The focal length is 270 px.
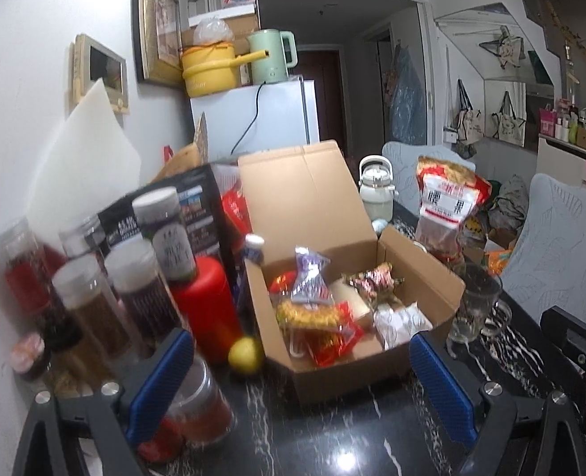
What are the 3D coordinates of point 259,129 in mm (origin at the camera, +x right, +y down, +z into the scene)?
(-138, -445, 1051)

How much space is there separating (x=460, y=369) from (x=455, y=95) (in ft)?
7.71

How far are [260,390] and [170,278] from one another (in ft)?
0.66

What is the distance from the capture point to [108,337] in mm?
228

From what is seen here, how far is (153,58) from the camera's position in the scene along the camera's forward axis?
609mm

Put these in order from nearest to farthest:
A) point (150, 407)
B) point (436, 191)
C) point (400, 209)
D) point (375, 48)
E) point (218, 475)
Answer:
point (150, 407)
point (218, 475)
point (436, 191)
point (400, 209)
point (375, 48)

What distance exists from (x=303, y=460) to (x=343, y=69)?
165.70 inches

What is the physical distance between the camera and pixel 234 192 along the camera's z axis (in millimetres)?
652

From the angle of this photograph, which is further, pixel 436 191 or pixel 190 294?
pixel 436 191

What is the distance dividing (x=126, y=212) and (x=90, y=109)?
0.771 ft

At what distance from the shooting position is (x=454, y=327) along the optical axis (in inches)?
13.91

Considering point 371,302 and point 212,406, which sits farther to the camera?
point 371,302

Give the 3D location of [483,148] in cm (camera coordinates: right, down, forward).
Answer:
(168.6, -83.0, 190.6)

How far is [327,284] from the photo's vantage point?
0.53 meters

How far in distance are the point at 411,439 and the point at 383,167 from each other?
676 millimetres

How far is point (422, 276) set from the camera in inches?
15.53

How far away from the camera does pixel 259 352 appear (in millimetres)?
362

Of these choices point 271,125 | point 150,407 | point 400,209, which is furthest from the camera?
point 271,125

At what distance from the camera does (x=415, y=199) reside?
88.0 centimetres

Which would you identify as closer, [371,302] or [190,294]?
[190,294]

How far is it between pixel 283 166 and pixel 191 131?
2.987ft

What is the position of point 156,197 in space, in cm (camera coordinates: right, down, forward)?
(-15.8, -4.8, 28.7)

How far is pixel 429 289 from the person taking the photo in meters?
0.38
